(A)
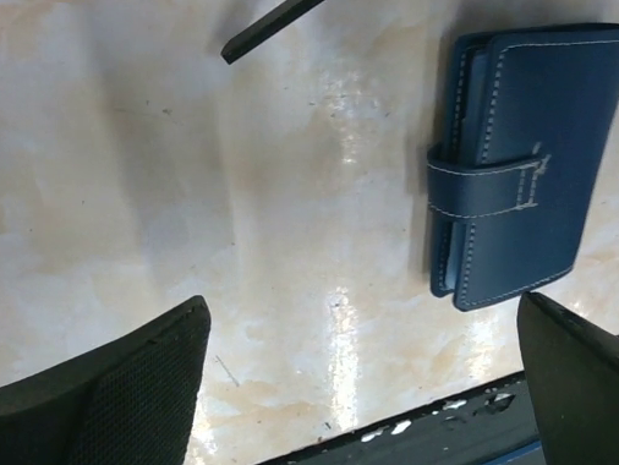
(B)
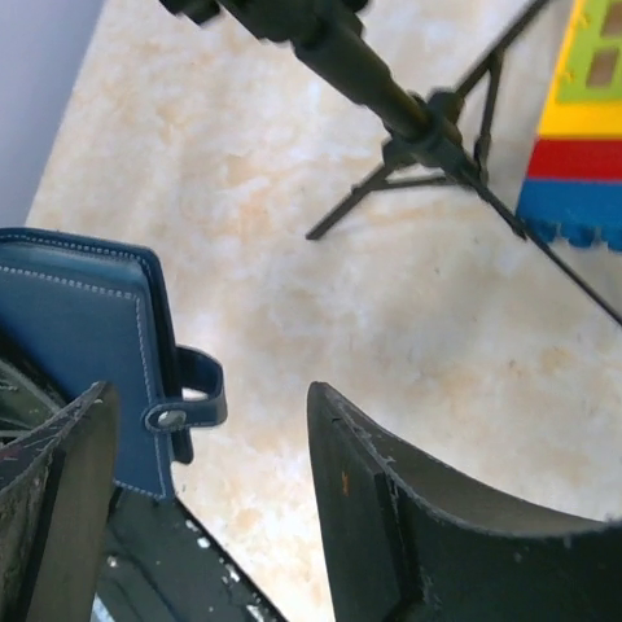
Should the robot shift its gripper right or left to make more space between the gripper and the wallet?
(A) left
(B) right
B

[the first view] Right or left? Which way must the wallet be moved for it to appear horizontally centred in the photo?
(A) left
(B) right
A

